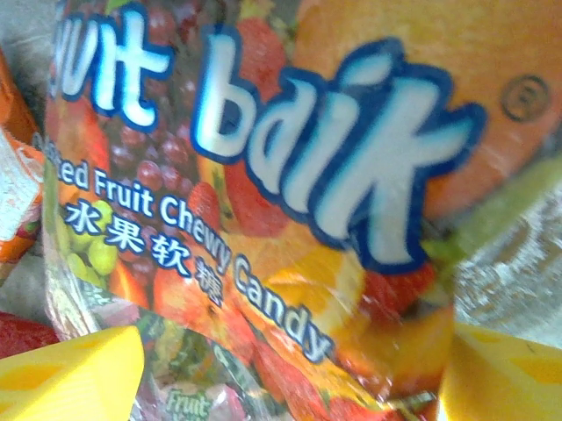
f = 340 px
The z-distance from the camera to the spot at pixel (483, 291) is 105 mm.
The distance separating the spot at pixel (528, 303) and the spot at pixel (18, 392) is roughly 126 mm.
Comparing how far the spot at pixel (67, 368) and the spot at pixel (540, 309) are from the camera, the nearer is the spot at pixel (67, 368).
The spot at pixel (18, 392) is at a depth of 62 mm.
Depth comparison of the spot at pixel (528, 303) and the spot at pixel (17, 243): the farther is the spot at pixel (17, 243).
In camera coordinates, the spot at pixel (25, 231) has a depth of 236 mm.
